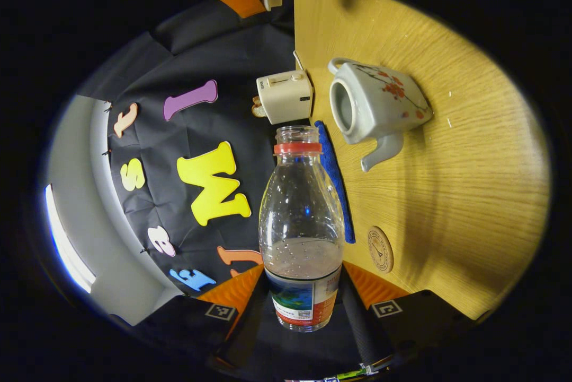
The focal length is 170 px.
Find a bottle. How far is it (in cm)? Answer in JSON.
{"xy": [300, 211], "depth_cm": 9.1}
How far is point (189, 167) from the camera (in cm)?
58.5
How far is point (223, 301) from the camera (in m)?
0.068
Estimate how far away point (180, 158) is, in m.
0.577
